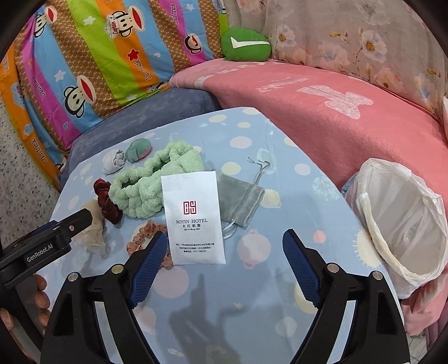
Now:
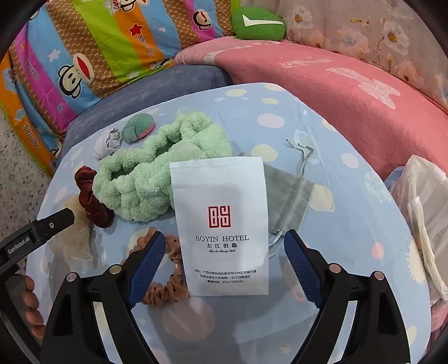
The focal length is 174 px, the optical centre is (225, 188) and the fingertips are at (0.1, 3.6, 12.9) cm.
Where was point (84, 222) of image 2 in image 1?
[99, 220]
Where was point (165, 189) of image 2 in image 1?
[159, 194]
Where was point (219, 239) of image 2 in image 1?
[189, 221]
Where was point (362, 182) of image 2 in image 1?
[310, 185]
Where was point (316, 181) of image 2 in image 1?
[267, 186]
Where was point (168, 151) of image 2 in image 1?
[161, 169]
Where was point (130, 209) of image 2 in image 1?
[135, 209]
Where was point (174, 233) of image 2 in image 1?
[164, 223]
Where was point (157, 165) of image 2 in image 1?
[154, 178]
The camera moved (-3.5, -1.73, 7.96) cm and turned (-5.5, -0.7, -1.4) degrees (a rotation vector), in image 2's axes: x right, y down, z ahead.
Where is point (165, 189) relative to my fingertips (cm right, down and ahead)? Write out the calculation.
Same point in image 1: (159, 194)
Lens distortion: small
With the camera's turn undone = (159, 194) rotated by (5.5, 0.7, 1.4) degrees = (161, 176)
Disparity in y = 176 - 189 = -13 px
Pixels from centre = 176 - 188 = -12 px
Depth = (focal length * move down - pixels from centre * move ahead) / disparity = (174 * (-1.73) - (-12) * 7.96) / (-13) = (-301.02 - (-95.52)) / (-13) = -205.5 / (-13) = 15.8 cm
Right of the camera ~ -5.6 cm
Down from the camera ~ 0.2 cm
From the fingertips = (right, down, depth) - fingertips = (-5.6, 0.2, 15.8) - (0.1, 3.6, 12.9) = (-5.7, -3.4, 2.9) cm
Is that point where the fingertips would close? no
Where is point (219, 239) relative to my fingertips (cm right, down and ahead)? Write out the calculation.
Same point in image 1: (189, 221)
Lens distortion: small
With the camera's turn undone = (189, 221) rotated by (5.5, 0.7, 1.4) degrees = (191, 203)
Disparity in y = 203 - 239 = -36 px
Pixels from centre = 203 - 188 = 15 px
Depth = (focal length * move down - pixels from centre * move ahead) / disparity = (174 * (-1.73) - 15 * 7.96) / (-36) = (-301.02 - 119.4) / (-36) = -420.42 / (-36) = 11.7 cm
Right of the camera = (x - centre x) * depth / focal length = (219 - 225) * 11.7 / 174 = -0.4 cm
Down from the camera = (y - centre y) * depth / focal length = (239 - 188) * 11.7 / 174 = 3.4 cm
From the fingertips = (right, down, depth) - fingertips = (-0.4, 3.4, 11.7) - (0.1, 3.6, 12.9) = (-0.5, -0.2, -1.2) cm
Is that point where the fingertips would close? yes
